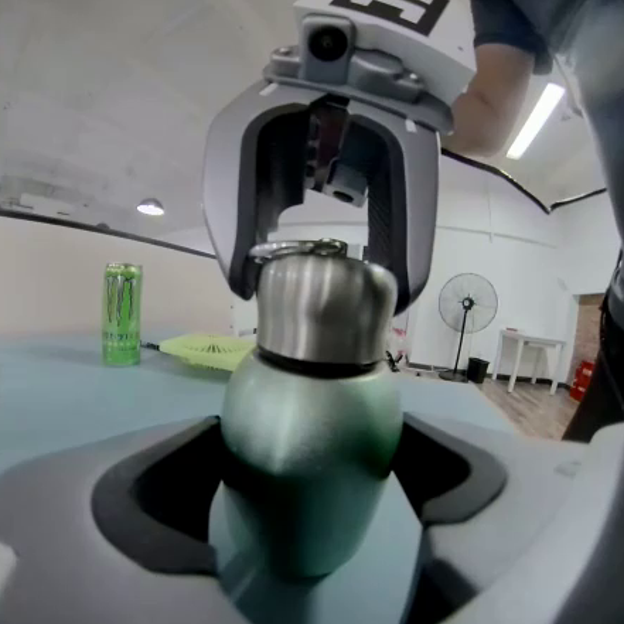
Input: From this vantage point, how far off is the silver lid?
1. 0.07 m
2. 0.03 m
Output: 1. 0.07 m
Input: open gripper how much for the silver lid?
1. 0.05 m
2. 0.10 m
Output: 1. 0.05 m
Input: Work out which of the green drink can and the green travel cup is closer to the camera.
1. the green travel cup
2. the green drink can
Output: 1. the green travel cup
Input: Report the point-to-point distance between the green drink can at (122, 314) and the green travel cup at (312, 442).
1. 0.18 m
2. 0.32 m
3. 0.56 m
4. 0.10 m
Output: 2. 0.32 m
